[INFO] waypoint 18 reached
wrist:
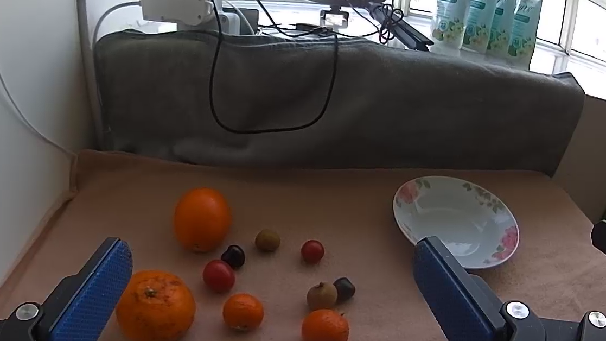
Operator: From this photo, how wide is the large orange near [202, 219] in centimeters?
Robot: 6.5
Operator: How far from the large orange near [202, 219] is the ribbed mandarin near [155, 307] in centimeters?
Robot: 12.1
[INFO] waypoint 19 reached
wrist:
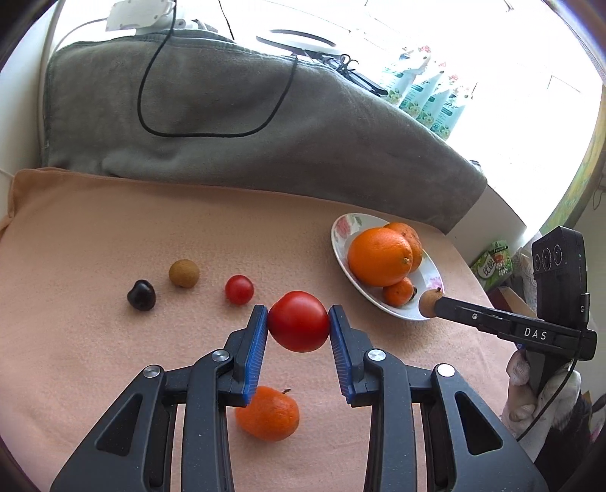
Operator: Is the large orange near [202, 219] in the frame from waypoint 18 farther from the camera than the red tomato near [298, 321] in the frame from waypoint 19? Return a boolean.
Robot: true
